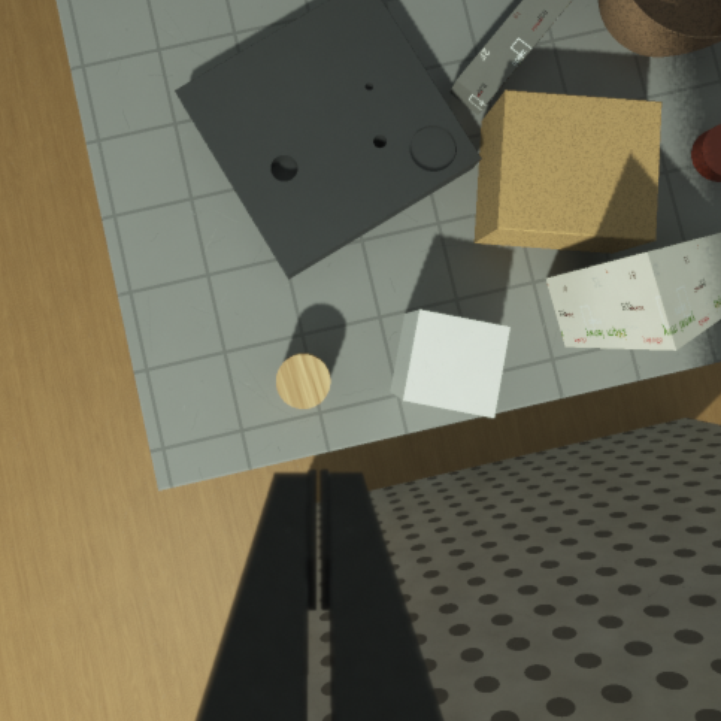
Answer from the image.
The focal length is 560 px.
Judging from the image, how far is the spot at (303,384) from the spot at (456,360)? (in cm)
9

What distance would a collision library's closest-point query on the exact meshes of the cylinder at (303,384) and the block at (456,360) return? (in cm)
4

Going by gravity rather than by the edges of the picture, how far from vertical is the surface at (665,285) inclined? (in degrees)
50

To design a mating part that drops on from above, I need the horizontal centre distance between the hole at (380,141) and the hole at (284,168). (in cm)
7

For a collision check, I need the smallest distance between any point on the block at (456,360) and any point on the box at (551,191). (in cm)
6

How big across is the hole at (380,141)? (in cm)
1

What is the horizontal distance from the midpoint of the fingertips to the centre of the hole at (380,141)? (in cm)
16

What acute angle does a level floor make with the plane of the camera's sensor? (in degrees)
5

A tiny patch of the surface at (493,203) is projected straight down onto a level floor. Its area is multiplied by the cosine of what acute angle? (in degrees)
89

